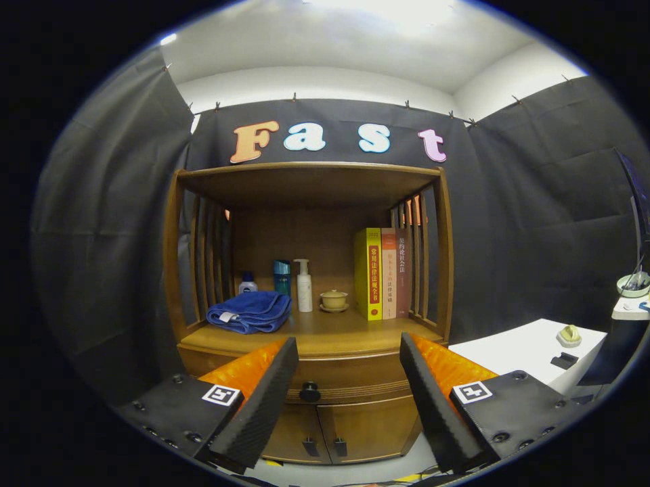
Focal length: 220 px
Q1. Depth of the folded blue towel located at [250, 311] from the viewer in centimeters? Just the number.
A1. 51

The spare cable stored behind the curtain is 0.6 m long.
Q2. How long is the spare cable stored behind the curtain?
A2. The spare cable is 0.6 m long.

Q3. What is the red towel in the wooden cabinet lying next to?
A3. The towel is actually blue, and it lies next to some bottles.

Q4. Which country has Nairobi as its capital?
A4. Kenya

Q5. How far into the scene is the small lidded cup located at [334, 300], counting from the camera in centimeters? Just the number.
A5. 68

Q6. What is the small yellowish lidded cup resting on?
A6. A saucer on the wooden shelf

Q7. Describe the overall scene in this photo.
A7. A wooden cabinet with an open shelf stands in front of black curtains, holding a cloth, some bottles, a lidded cup and upright books. Colorful letters spelling "Fast" are displayed above it. Two gripper fingers with orange inner parts reach in from the bottom of the view.

